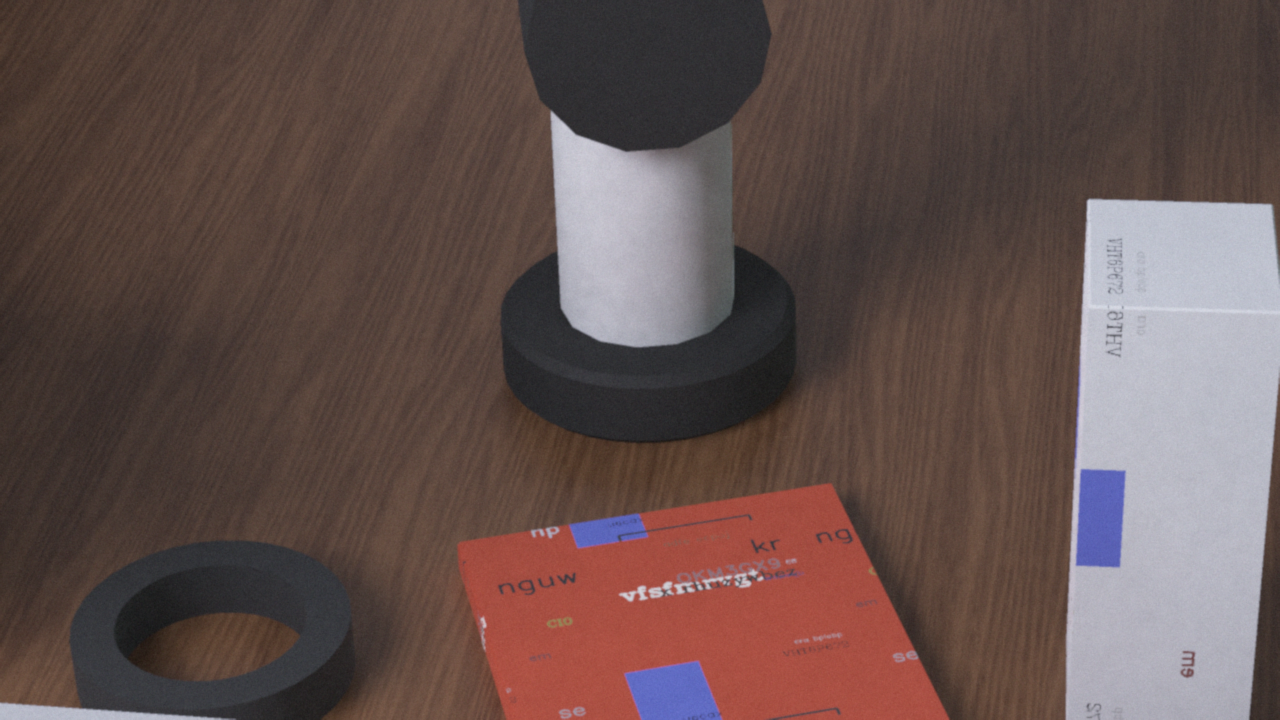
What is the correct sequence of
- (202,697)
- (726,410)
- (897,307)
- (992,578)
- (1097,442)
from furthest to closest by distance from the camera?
1. (897,307)
2. (726,410)
3. (992,578)
4. (202,697)
5. (1097,442)

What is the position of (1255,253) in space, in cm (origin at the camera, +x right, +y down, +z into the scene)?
(21.8, -3.8, 115.3)

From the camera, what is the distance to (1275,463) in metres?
1.40

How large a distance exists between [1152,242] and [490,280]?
0.46 metres

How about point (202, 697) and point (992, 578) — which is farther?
point (992, 578)

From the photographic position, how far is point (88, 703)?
1269 millimetres

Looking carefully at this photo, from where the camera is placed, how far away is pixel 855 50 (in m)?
1.74

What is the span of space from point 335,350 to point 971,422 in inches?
11.62

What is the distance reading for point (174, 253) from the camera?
62.18 inches

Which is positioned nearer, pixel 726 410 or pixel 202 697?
pixel 202 697

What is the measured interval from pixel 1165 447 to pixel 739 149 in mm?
532

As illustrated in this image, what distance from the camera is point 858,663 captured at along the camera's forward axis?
4.163 feet

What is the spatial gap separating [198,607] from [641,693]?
0.20 metres

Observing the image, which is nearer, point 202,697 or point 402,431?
point 202,697

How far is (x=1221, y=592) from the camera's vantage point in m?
1.19

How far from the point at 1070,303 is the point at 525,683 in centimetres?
38.1

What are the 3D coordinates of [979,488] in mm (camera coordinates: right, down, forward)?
(145, 55, 1390)

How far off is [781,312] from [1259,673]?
0.29m

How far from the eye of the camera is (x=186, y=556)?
1325 mm

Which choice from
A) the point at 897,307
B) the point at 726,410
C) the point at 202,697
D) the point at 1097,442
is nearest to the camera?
the point at 1097,442

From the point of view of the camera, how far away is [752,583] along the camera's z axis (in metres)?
1.31

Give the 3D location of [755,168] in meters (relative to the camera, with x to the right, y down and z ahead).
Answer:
(0.058, -0.096, 1.633)

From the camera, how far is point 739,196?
1.61 metres
